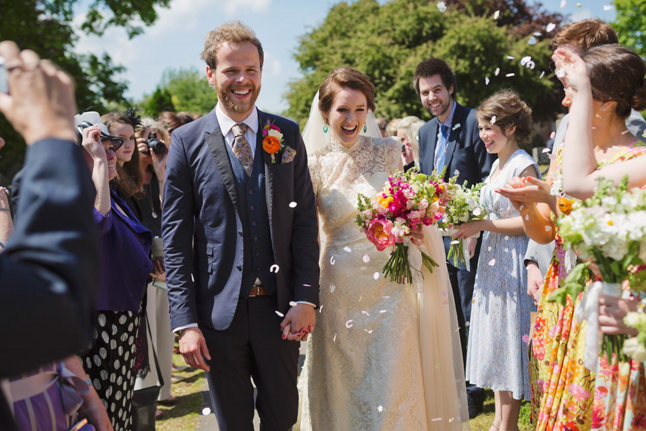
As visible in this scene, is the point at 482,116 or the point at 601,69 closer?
the point at 601,69

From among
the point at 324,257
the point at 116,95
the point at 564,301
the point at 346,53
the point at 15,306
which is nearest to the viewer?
the point at 15,306

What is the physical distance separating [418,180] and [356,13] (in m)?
27.5

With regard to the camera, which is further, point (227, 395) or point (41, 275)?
point (227, 395)

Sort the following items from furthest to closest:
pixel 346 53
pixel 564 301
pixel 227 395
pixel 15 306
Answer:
pixel 346 53
pixel 227 395
pixel 564 301
pixel 15 306

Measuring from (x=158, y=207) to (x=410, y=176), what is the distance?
3.03 meters

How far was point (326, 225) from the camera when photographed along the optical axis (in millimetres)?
3850

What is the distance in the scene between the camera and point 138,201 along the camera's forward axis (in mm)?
5016

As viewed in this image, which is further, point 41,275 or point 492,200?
point 492,200

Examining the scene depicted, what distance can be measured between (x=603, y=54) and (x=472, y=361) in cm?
275

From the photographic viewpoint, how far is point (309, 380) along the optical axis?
3857 millimetres

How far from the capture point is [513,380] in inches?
161

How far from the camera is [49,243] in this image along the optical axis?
112 cm

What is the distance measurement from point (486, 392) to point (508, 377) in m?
1.36

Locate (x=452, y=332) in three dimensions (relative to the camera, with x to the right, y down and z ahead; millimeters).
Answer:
(958, 864, 3957)

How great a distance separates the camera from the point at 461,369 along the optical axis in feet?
12.8

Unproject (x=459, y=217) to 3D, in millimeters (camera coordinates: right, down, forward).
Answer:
(1015, 17, 3963)

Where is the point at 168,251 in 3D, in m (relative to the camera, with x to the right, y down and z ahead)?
(-0.89, 0.21, 3.07)

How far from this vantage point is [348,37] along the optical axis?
28.7 metres

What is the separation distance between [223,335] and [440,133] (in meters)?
3.52

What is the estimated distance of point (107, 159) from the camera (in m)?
3.64

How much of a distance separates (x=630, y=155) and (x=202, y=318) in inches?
93.4

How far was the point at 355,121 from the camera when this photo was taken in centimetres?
387
